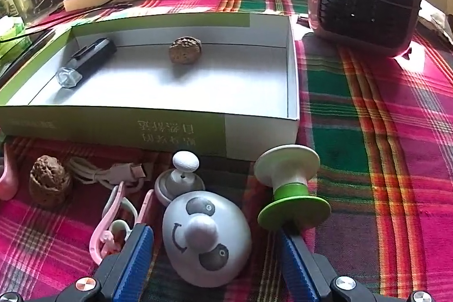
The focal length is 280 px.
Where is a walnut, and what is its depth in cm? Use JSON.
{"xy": [185, 50], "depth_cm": 21.6}
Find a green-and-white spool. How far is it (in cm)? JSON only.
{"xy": [293, 187], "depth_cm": 11.7}
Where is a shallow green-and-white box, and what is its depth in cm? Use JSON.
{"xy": [107, 124], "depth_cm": 15.8}
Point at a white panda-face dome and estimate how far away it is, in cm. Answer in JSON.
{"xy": [206, 238], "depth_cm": 10.4}
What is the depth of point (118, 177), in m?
0.14
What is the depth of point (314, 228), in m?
0.13
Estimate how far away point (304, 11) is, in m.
0.33
